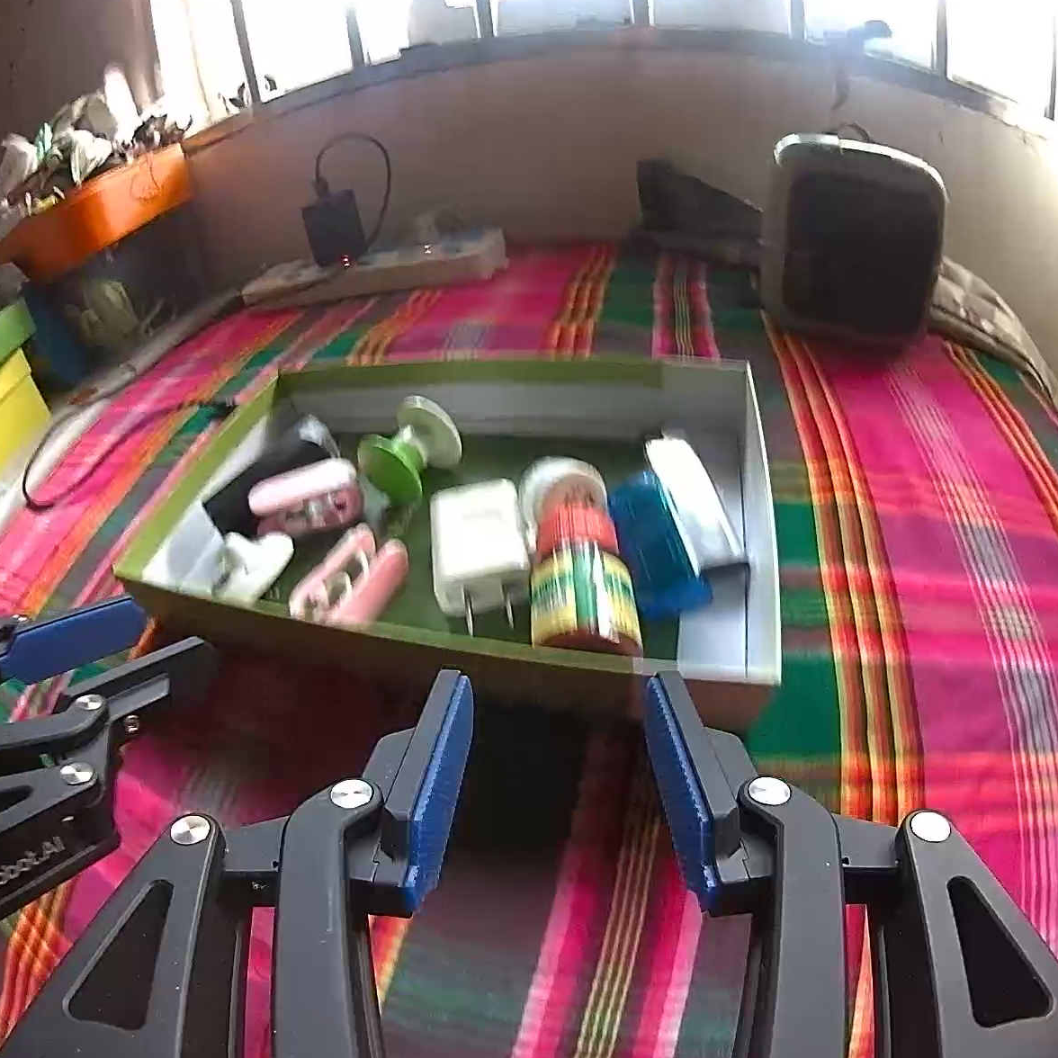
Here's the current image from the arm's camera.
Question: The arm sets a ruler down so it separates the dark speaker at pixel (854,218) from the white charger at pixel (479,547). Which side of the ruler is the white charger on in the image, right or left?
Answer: Left

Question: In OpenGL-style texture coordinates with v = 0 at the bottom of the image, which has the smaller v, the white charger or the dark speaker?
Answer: The white charger

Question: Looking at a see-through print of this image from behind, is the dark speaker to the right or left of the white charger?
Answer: Left

